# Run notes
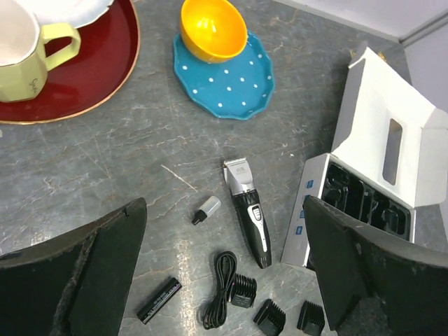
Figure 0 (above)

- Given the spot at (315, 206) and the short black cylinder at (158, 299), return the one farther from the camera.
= short black cylinder at (158, 299)
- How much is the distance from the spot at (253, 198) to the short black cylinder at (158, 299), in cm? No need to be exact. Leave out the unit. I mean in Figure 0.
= 19
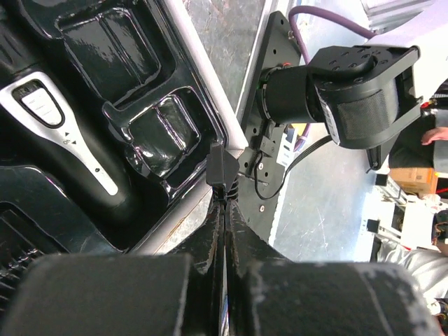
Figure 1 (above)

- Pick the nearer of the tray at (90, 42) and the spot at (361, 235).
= tray at (90, 42)
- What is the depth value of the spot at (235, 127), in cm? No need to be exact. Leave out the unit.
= 21
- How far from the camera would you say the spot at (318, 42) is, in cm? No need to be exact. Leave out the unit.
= 41
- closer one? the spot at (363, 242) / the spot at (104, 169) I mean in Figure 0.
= spot at (363, 242)
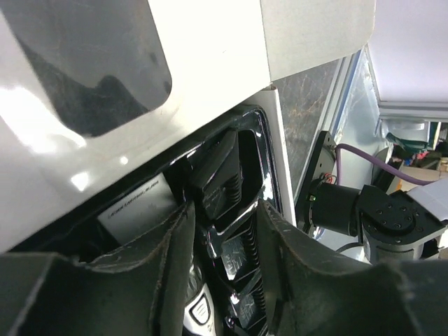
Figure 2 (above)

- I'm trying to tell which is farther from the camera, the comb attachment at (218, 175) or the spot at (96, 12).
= comb attachment at (218, 175)
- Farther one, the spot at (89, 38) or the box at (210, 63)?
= box at (210, 63)
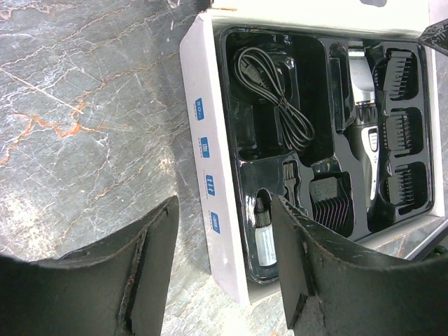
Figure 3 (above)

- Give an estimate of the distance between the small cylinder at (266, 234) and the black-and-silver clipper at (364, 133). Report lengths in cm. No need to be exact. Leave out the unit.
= 14
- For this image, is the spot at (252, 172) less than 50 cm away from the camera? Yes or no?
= yes
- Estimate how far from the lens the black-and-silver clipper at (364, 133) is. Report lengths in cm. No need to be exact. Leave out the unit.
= 26
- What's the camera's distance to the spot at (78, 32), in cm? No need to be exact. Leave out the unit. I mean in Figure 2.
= 8
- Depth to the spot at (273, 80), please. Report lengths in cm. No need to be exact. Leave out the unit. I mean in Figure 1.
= 29
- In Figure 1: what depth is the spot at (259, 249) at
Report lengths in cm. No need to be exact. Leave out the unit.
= 8
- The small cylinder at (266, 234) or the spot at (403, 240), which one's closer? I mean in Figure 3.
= small cylinder at (266, 234)
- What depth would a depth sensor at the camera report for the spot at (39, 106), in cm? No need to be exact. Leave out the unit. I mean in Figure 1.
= 13
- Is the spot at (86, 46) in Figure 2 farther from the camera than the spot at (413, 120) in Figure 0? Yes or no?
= no
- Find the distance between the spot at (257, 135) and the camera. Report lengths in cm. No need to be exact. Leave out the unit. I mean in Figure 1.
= 31
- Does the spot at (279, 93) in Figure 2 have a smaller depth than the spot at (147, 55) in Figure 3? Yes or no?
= no
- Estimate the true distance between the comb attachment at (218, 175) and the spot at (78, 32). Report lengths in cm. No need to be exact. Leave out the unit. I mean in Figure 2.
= 9
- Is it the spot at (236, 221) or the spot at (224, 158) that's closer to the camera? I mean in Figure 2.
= spot at (224, 158)
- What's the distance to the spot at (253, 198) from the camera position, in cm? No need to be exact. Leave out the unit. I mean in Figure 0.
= 43
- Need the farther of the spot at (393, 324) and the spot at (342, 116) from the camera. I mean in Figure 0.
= spot at (342, 116)
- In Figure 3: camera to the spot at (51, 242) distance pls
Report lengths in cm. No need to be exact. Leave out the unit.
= 19
